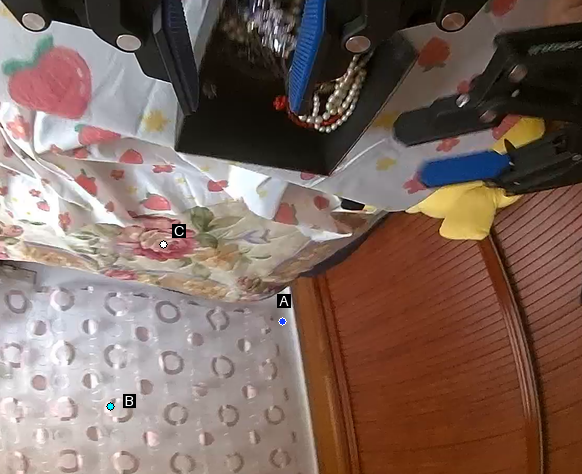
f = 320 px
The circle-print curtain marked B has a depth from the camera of 138.7 cm.
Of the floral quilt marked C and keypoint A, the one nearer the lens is the floral quilt marked C.
